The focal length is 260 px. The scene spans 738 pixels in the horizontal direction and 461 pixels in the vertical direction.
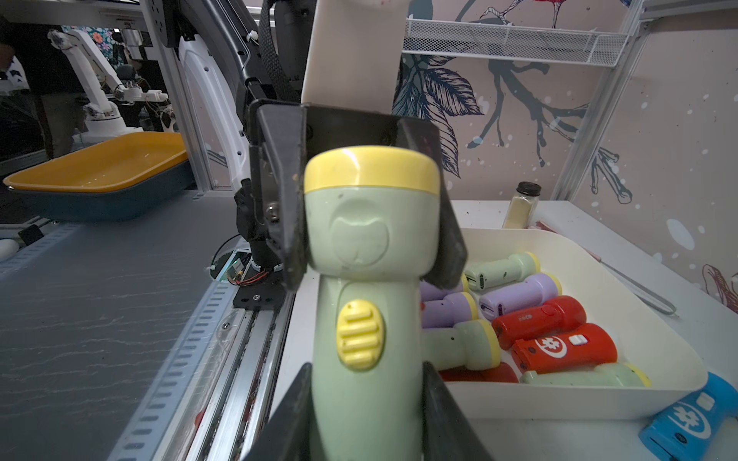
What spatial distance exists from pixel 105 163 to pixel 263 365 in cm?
75.4

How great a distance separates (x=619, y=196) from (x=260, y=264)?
828 millimetres

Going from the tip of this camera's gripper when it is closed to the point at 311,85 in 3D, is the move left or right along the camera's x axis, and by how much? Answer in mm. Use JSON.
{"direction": "left", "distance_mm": 29}

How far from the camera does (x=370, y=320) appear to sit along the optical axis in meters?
0.075

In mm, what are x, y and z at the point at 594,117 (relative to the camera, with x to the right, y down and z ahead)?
(582, -262, 660)

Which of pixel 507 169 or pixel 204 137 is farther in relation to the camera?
pixel 507 169

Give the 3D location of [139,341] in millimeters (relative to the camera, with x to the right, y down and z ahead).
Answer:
(-296, 138, 337)

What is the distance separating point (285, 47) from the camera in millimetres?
204

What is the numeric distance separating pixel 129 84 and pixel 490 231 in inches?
52.88

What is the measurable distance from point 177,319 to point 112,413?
11.3cm

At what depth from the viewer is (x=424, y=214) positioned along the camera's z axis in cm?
7.9

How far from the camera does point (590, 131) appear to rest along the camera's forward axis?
67.6 cm

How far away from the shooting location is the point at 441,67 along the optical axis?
0.611 meters

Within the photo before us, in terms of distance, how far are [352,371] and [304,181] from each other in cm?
5.8

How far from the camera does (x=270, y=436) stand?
0.208 feet

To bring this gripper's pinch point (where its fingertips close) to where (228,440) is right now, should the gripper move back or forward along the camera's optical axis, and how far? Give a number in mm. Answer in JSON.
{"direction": "forward", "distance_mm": 162}

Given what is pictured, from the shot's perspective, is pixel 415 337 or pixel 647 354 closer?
pixel 415 337

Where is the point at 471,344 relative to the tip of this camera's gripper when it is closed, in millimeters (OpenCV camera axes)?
(107, 61, 171)

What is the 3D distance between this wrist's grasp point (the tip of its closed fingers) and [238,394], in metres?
0.275

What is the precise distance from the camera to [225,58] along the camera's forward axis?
26.4 centimetres

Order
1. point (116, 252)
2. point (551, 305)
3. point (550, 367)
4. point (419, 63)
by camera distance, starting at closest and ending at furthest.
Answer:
point (550, 367), point (551, 305), point (116, 252), point (419, 63)

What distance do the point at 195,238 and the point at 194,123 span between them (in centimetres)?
28.3

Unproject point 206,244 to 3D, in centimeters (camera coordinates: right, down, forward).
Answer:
(-31.3, 3.0, 50.4)

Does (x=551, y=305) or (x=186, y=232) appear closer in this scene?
(x=551, y=305)

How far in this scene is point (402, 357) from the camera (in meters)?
0.078

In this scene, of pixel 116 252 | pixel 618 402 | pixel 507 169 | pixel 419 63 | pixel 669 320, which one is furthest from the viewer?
pixel 507 169

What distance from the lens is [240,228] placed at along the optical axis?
0.384m
